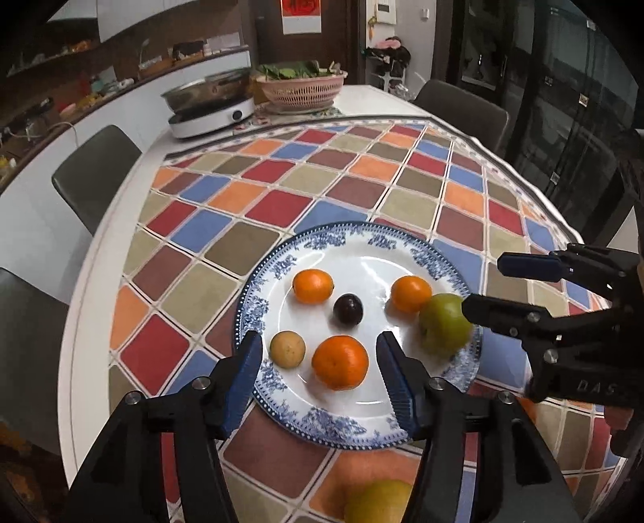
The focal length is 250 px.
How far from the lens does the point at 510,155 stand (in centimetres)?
101.1

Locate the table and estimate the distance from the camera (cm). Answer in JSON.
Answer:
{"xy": [282, 189], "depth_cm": 33.4}

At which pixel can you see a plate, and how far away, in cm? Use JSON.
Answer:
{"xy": [342, 241], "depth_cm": 25.6}

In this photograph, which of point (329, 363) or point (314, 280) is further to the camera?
point (314, 280)

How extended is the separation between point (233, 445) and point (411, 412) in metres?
0.15

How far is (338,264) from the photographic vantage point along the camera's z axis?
0.24 m

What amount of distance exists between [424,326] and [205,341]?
0.615 feet

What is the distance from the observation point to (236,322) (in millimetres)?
199

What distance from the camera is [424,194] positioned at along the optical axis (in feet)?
1.05

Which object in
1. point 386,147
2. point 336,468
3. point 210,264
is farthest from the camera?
point 386,147

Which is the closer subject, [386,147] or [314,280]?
[314,280]

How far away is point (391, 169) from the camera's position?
365 mm

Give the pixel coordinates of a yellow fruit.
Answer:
(378, 503)

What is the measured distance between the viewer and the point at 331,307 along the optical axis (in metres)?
0.22

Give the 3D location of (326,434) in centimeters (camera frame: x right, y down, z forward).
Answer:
(0.5, 11.2, 14.6)

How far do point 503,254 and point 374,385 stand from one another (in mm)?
143

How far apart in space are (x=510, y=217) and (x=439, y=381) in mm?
365

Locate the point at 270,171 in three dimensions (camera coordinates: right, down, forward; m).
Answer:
(-0.078, -0.165, 0.369)

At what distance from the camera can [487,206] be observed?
31.1cm

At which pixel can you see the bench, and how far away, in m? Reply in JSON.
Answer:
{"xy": [282, 455], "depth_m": 0.146}

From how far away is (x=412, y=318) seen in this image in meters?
0.21
